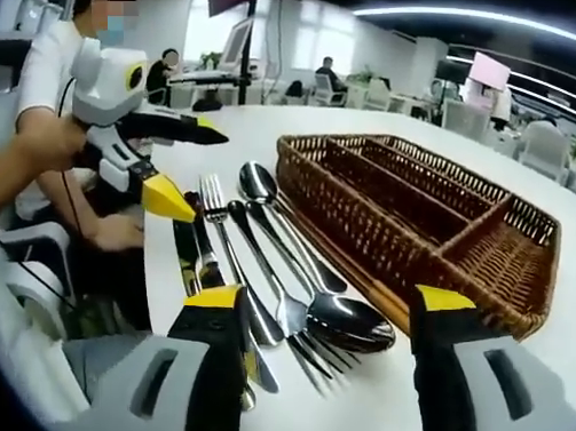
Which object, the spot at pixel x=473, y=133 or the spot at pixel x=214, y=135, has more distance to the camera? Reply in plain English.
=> The spot at pixel x=473, y=133 lies farther out.
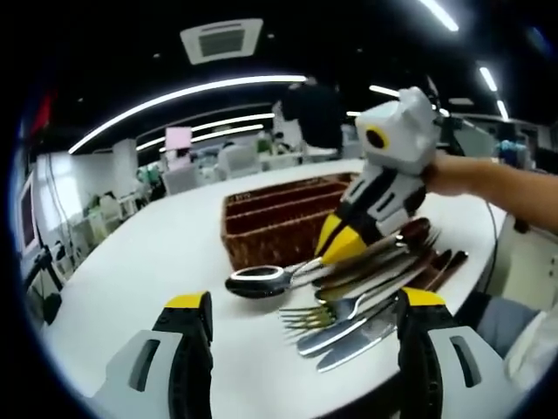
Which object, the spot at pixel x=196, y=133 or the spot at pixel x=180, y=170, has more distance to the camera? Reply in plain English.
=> The spot at pixel x=196, y=133 lies farther out.
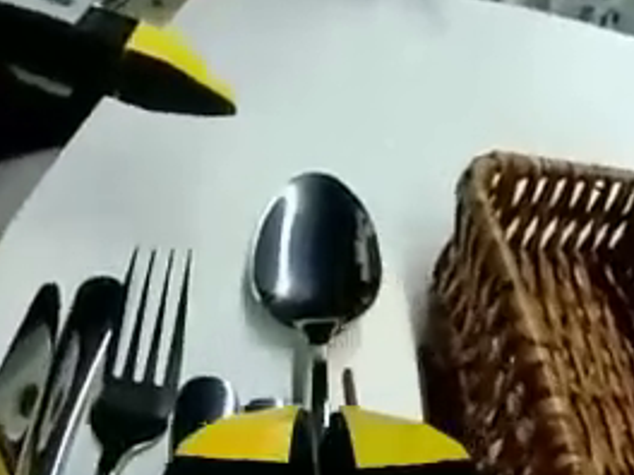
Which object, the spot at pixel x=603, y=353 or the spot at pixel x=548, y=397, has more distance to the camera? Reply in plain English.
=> The spot at pixel x=603, y=353 lies farther out.
